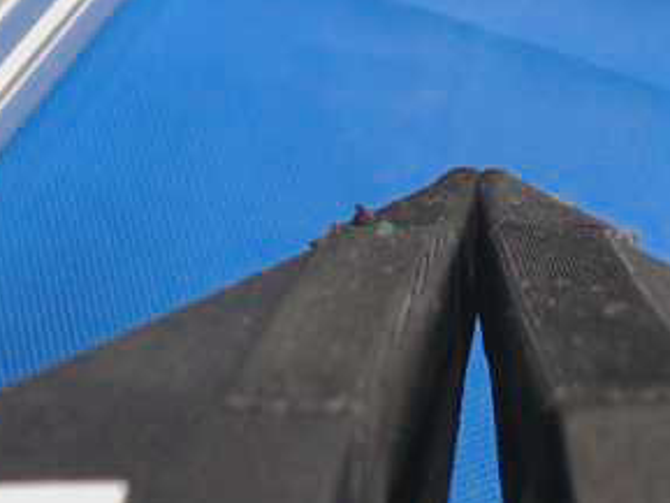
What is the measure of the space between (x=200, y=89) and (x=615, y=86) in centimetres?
8.5

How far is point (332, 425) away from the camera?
78mm

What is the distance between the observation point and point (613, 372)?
0.280 ft

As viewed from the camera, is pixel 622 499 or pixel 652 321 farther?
pixel 652 321

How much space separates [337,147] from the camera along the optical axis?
291 millimetres

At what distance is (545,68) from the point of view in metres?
0.305

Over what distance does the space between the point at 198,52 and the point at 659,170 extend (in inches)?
3.85

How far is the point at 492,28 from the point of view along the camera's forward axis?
31.2 cm

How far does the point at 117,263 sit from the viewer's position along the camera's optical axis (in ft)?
0.900

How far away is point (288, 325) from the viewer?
3.82 inches

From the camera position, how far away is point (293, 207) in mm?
282

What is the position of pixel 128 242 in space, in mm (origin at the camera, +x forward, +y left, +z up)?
(277, 38, 2)

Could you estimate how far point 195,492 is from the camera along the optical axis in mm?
73

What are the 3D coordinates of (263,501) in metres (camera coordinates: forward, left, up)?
(0.072, 0.003, -0.012)

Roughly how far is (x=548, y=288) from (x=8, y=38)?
198mm

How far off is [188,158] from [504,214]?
0.539 feet

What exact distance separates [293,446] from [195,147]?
0.218 m

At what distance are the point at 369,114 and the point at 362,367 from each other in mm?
212

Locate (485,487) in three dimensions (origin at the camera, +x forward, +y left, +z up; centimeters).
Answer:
(24.3, -2.5, -3.9)
